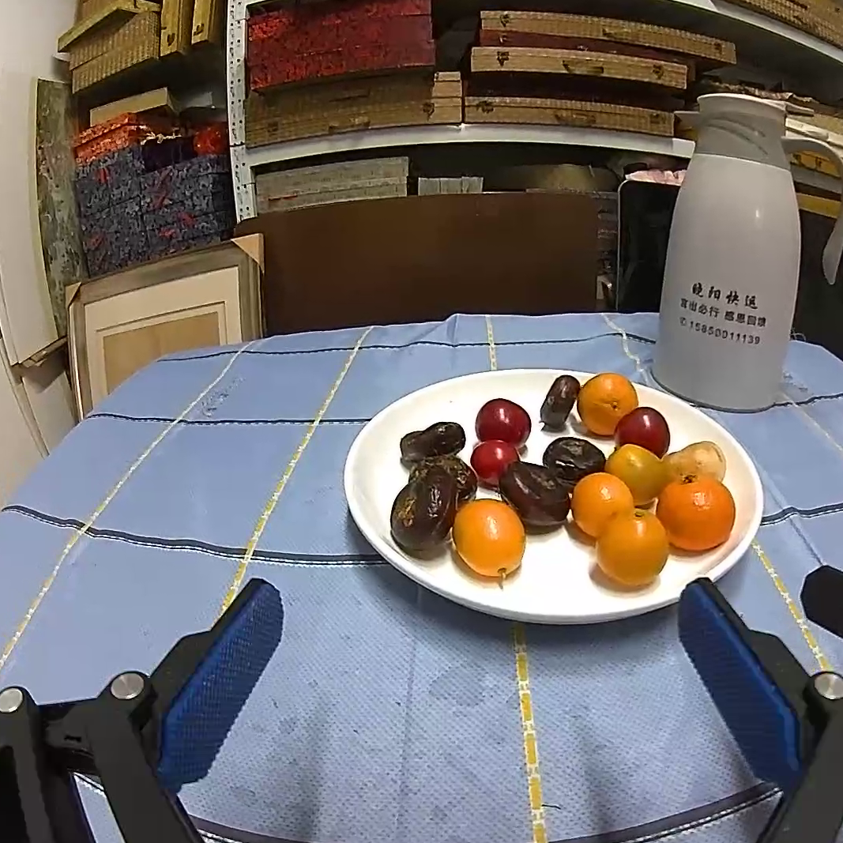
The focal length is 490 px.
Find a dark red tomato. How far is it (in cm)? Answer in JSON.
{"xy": [506, 423], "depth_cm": 32.6}
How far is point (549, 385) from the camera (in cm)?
40.1
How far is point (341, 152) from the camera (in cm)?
100.7
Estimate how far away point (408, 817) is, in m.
0.145
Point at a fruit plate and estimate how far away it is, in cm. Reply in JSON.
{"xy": [554, 586], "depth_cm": 23.9}
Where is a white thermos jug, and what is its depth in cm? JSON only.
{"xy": [729, 287], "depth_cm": 36.4}
